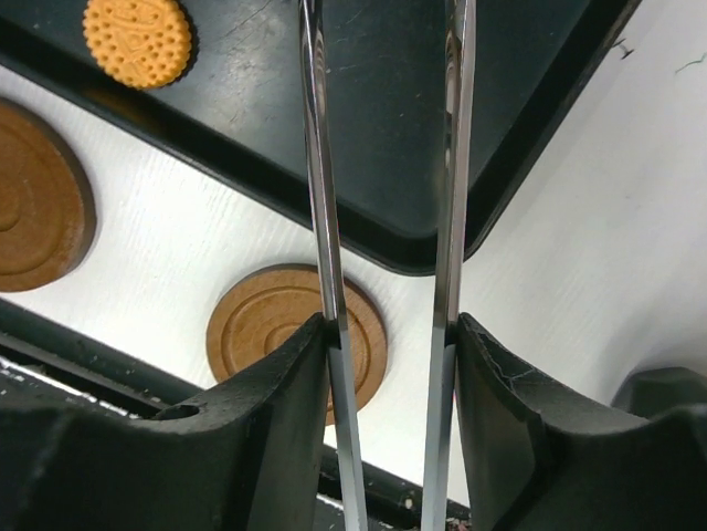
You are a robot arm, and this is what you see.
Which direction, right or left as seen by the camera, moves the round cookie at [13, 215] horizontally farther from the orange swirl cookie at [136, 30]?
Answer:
Left
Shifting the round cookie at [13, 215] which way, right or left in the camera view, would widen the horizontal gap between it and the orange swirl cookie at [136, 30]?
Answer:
Left
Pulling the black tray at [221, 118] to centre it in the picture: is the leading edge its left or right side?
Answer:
Right
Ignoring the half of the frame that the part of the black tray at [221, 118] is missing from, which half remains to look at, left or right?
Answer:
Left
